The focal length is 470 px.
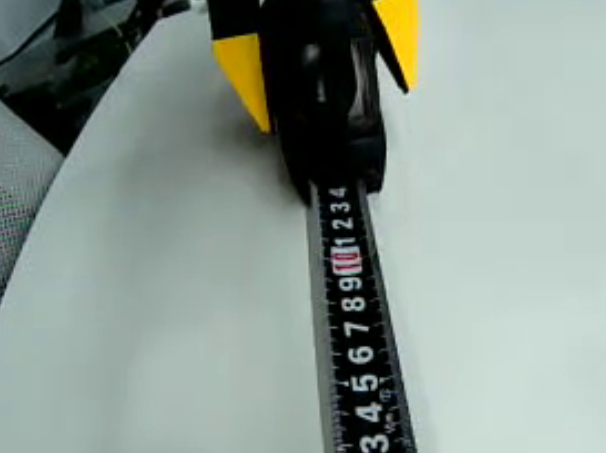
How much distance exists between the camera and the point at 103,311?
0.192m

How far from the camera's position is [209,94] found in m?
0.304

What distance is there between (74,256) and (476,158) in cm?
20.2

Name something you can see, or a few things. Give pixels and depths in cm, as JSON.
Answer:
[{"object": "case", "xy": [336, 92], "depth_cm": 18.9}, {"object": "blade", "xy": [358, 369], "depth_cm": 13.8}]

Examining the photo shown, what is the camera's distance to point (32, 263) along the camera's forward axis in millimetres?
229

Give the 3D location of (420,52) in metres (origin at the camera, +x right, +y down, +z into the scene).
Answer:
(0.072, -0.116, 0.286)

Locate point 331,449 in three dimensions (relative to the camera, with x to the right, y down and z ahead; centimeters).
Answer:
(0.7, 6.8, 13.2)

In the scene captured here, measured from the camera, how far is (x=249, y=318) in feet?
0.563

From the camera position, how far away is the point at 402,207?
0.632 ft

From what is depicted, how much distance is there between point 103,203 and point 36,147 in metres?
0.125

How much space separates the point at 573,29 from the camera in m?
0.292

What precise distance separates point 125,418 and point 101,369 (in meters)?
0.026

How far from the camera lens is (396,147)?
8.63 inches

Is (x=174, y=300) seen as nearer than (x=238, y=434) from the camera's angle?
No

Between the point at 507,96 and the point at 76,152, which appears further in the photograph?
the point at 76,152

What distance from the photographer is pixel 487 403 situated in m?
0.130

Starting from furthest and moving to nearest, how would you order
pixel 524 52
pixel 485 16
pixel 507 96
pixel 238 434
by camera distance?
pixel 485 16 > pixel 524 52 > pixel 507 96 > pixel 238 434

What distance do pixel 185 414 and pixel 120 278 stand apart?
7.7 cm
